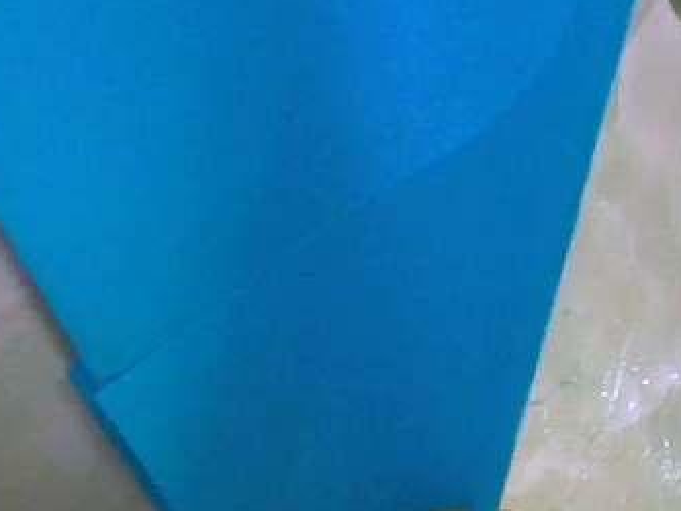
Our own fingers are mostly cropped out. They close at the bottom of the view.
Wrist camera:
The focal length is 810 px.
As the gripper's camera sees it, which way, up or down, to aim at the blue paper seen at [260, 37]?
up

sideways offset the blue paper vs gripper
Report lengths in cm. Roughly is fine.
left: 2

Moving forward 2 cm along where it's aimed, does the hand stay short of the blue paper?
no

